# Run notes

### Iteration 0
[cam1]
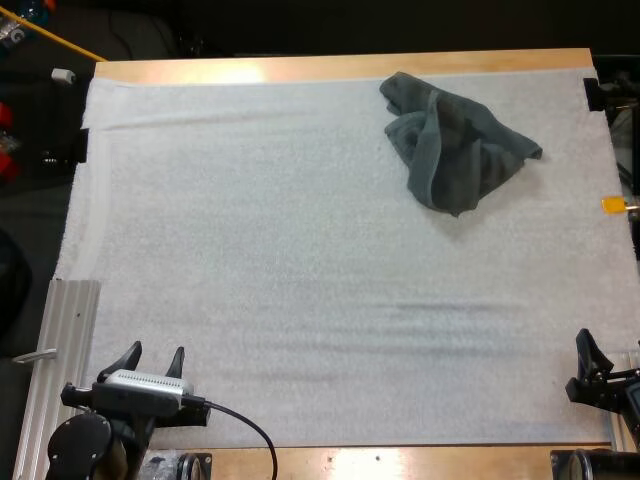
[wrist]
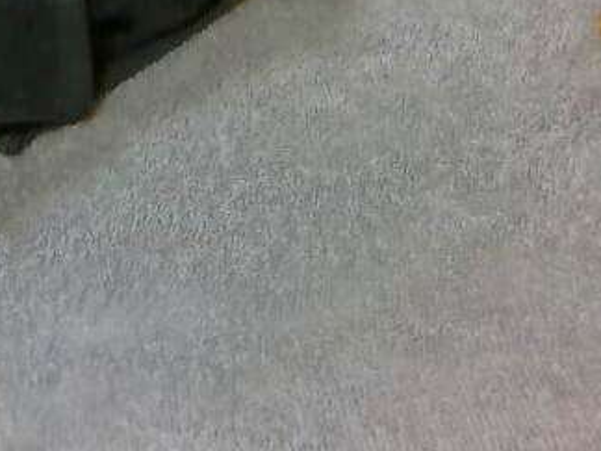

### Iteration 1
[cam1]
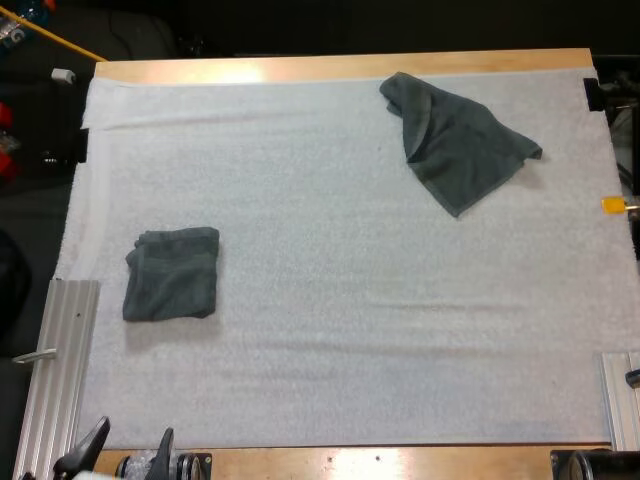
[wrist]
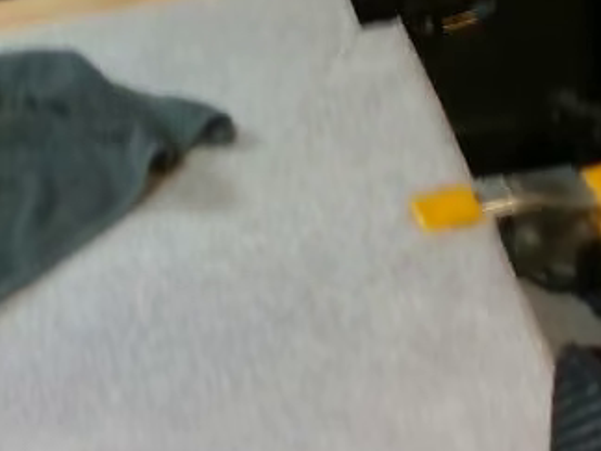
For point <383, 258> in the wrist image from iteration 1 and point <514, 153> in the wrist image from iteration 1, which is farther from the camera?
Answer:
Point <514, 153> in the wrist image from iteration 1.
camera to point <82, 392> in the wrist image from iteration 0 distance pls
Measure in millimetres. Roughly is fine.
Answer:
382mm.
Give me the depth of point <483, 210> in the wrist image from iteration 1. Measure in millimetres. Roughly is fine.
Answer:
627mm.
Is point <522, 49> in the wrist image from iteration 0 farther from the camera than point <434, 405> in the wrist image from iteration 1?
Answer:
No.
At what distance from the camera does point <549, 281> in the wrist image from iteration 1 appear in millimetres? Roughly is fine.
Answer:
1572mm.
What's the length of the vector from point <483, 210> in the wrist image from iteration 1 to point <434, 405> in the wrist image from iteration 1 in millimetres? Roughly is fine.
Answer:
134mm.
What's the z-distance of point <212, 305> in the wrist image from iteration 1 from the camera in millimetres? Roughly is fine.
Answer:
594mm.
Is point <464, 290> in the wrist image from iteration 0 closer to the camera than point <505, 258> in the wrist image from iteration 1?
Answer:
Yes.
